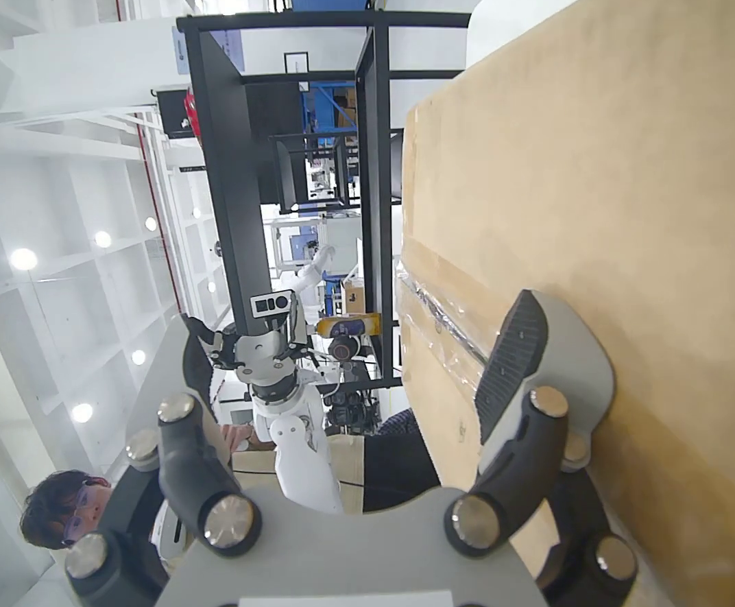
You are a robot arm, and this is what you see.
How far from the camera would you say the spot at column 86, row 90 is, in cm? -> roughly 307.7 cm
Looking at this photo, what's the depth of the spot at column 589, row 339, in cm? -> roughly 8.2 cm
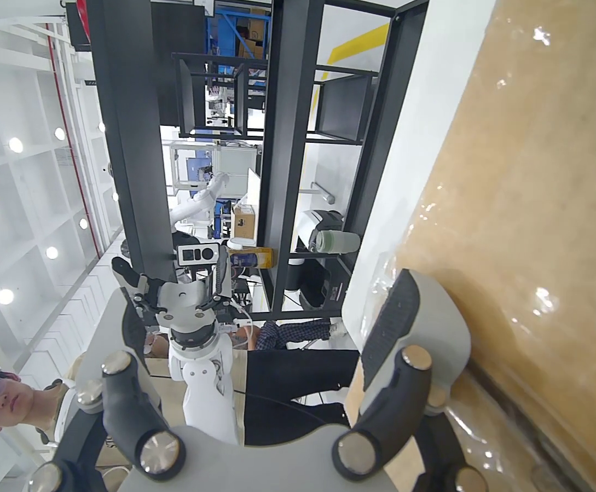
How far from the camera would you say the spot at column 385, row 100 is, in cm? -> roughly 81.8 cm
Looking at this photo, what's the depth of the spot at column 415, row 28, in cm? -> roughly 69.0 cm
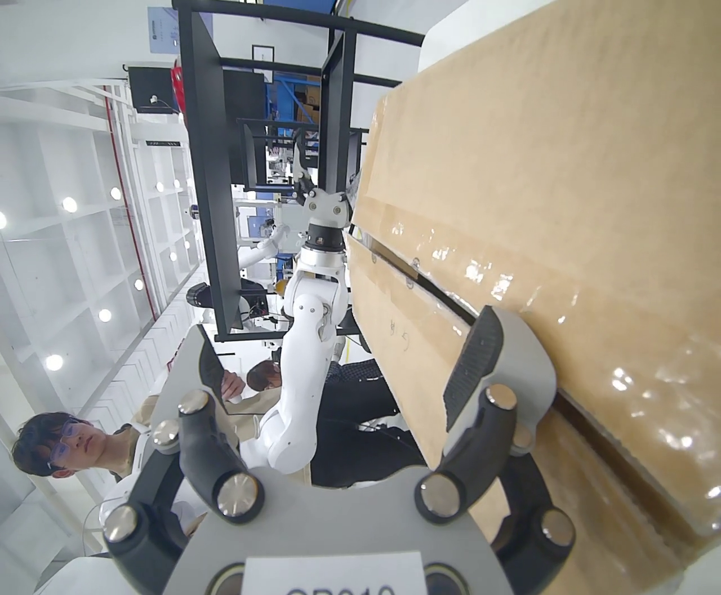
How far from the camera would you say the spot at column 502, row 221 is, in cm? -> roughly 10.8 cm
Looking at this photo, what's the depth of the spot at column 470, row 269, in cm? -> roughly 12.4 cm
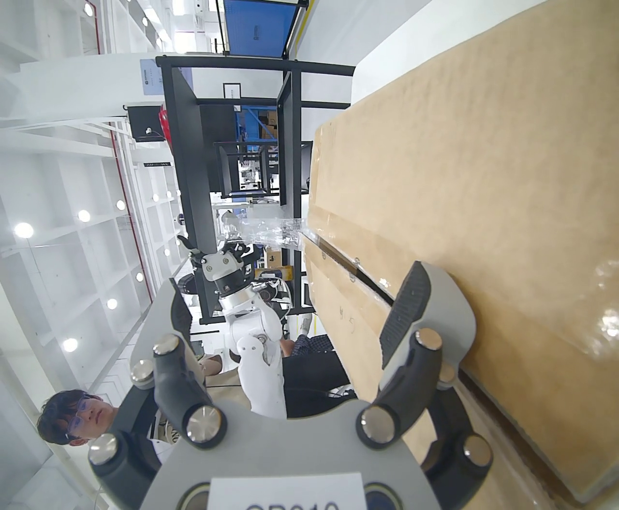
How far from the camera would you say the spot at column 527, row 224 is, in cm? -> roughly 7.3 cm
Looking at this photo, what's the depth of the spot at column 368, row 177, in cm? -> roughly 15.5 cm
